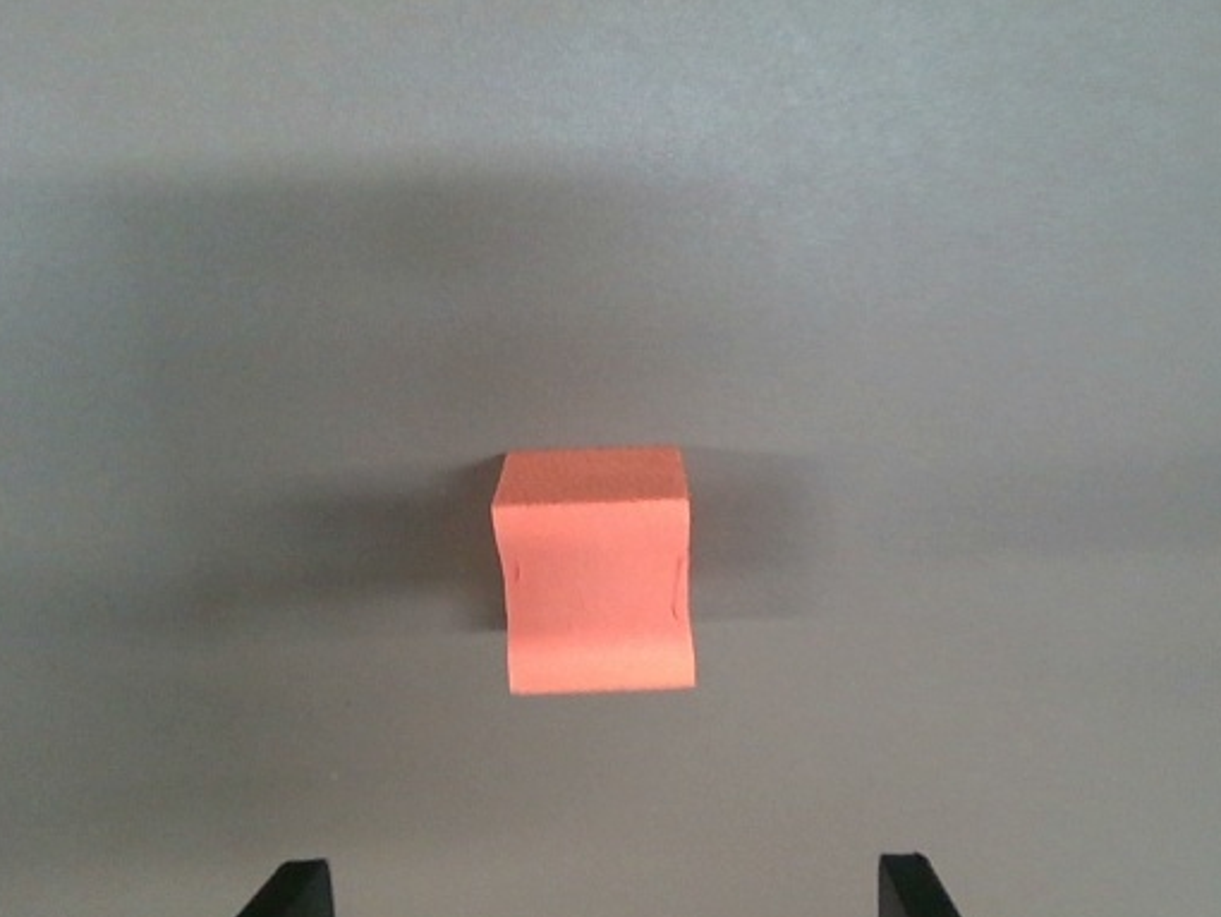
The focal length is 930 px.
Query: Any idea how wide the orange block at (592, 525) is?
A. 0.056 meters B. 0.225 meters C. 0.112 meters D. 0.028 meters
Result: A
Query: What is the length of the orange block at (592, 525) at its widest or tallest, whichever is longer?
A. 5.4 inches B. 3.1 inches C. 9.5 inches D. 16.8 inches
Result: B
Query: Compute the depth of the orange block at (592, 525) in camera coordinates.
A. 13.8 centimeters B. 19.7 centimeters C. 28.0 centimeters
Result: C
